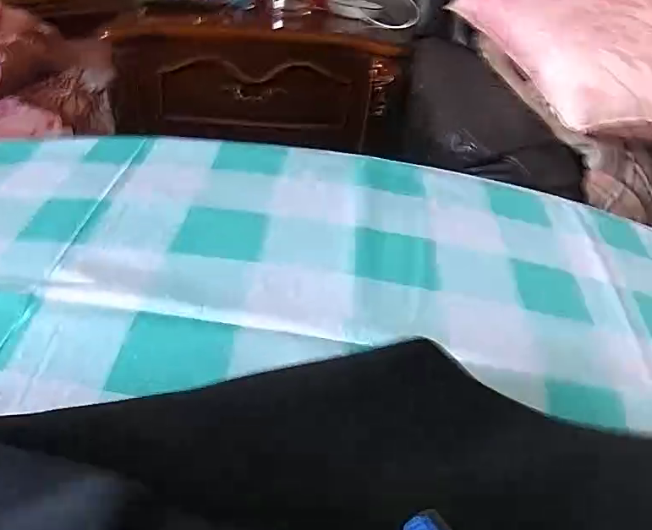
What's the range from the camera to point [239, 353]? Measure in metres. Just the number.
0.251
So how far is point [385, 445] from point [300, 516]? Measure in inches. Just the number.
1.7
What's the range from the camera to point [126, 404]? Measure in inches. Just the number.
7.2
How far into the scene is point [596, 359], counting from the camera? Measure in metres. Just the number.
0.292
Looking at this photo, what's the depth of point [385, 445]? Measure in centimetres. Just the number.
18.9
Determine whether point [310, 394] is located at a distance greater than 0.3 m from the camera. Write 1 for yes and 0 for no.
0
